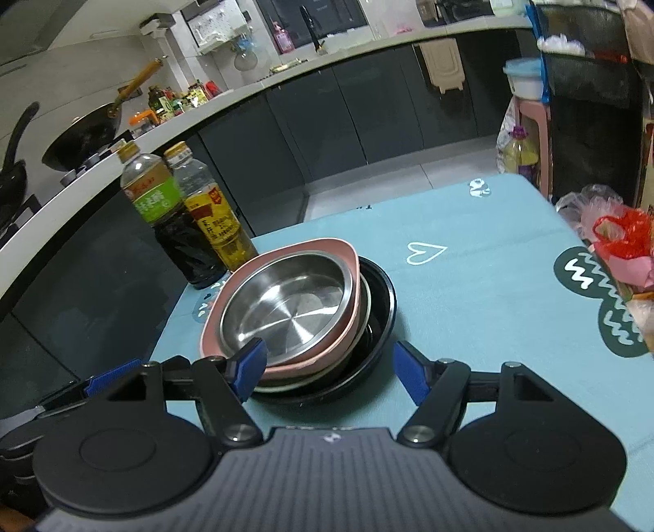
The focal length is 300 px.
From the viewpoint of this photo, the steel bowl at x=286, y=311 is 26.0 cm away.
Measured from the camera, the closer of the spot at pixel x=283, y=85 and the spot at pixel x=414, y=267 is the spot at pixel x=414, y=267.
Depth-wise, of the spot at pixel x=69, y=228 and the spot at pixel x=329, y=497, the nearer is the spot at pixel x=329, y=497.
